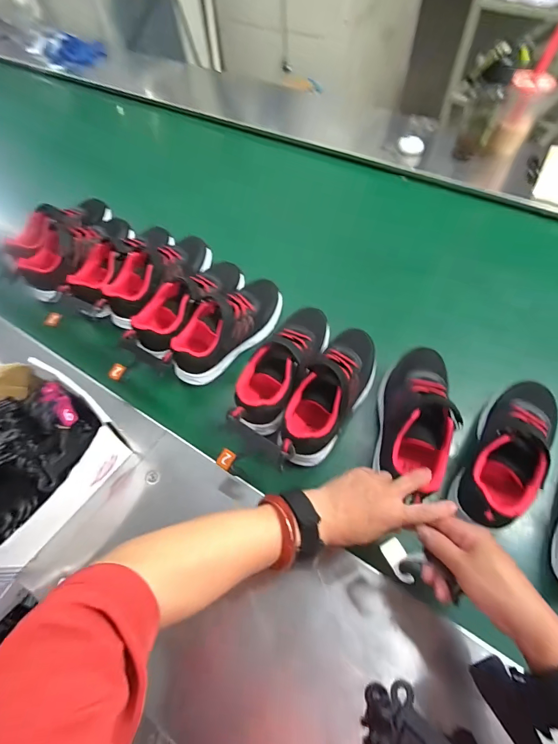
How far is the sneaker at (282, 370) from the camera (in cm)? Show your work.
Opposite edges: (314, 307), (244, 426)
Physical size across the line of sight ~ 20.6 cm
Apparent size = sqrt((314 - 244)**2 + (426 - 307)**2) = 138 px
Focal length ~ 360 px
Depth = focal length * physical size / apparent size = 360 * 20.6 / 138 = 53.7 cm
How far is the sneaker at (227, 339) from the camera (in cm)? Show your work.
Opposite edges: (174, 371), (277, 286)
Physical size across the line of sight ~ 22.2 cm
Apparent size = sqrt((277 - 174)**2 + (371 - 286)**2) = 134 px
Depth = focal length * physical size / apparent size = 360 * 22.2 / 134 = 59.6 cm
